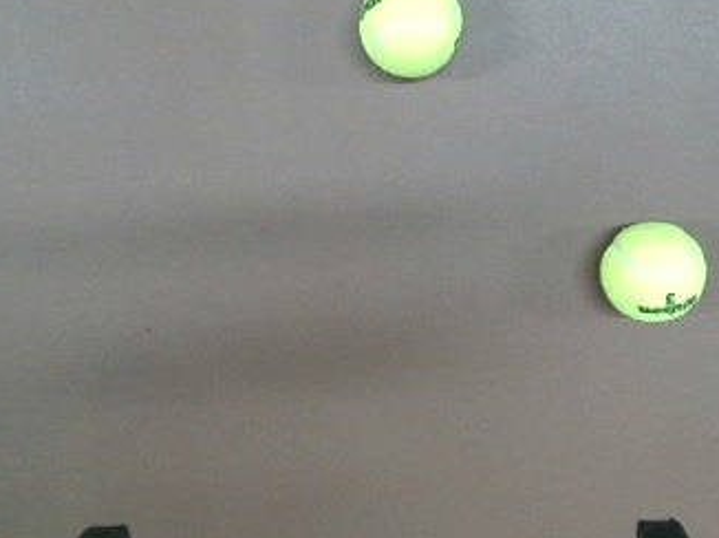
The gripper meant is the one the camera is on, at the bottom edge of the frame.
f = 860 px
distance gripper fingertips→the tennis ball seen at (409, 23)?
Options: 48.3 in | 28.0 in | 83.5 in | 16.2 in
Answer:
16.2 in
